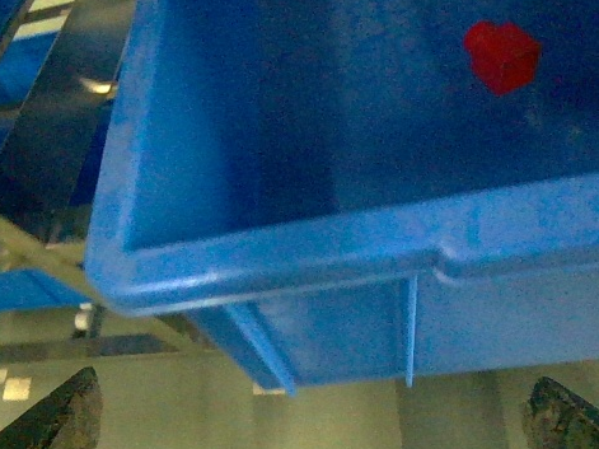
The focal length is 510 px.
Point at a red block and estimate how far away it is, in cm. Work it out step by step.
Pixel: (502, 57)
Opposite edges: (473, 25), (529, 82)
Span in pixels = sqrt((529 - 473)^2 + (82 - 25)^2) = 80 px
Physical span: about 6.2 cm
Distance from the camera = focal length * physical span / span in pixels = 510 * 6.2 / 80 = 39.5 cm
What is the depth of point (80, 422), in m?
0.088
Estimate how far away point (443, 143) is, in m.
0.388
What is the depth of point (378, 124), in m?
0.412
